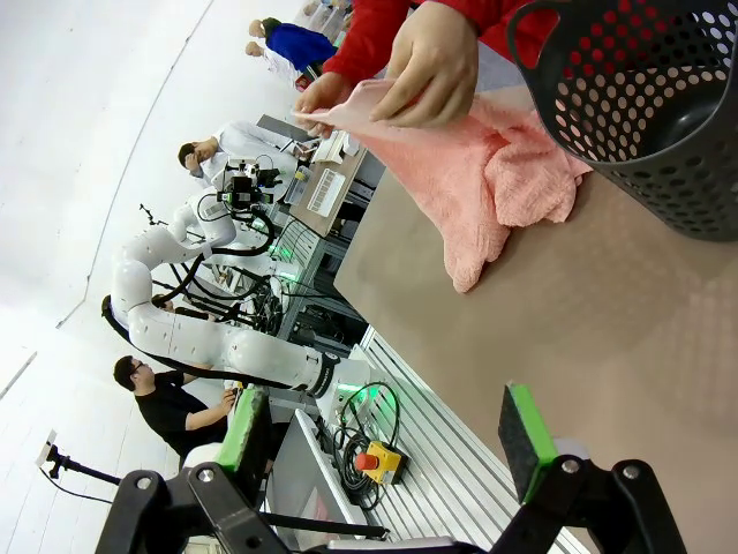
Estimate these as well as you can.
Quick one: depth of the basket near 645,104? Tell me briefly.
The depth of the basket near 645,104 is 38.2 centimetres.
Quick one: depth of the towel near 473,184? Tell me briefly.
The depth of the towel near 473,184 is 61.5 centimetres.
Quick one: depth of point 374,277? Tell me briefly.
The depth of point 374,277 is 101.6 centimetres.
Quick one: depth of point 174,170? Tell me briefly.
The depth of point 174,170 is 333.6 centimetres.
Quick one: depth of point 121,136? Tell me briefly.
The depth of point 121,136 is 306.5 centimetres.
